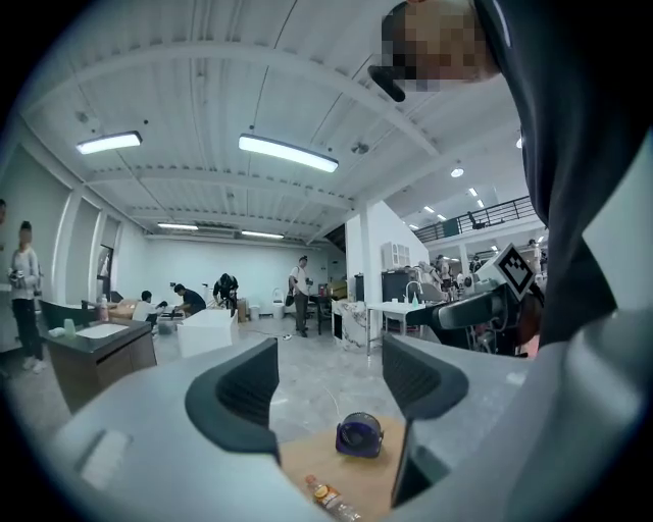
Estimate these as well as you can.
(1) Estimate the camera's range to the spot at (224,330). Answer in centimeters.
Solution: 166.3 centimeters
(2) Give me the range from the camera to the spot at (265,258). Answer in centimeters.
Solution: 502.6 centimeters
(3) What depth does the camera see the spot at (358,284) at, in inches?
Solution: 122.0 inches
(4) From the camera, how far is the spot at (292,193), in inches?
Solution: 98.7 inches
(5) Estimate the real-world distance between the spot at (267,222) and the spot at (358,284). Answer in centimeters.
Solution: 280.9 centimeters
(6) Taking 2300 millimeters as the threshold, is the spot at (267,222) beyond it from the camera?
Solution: Yes
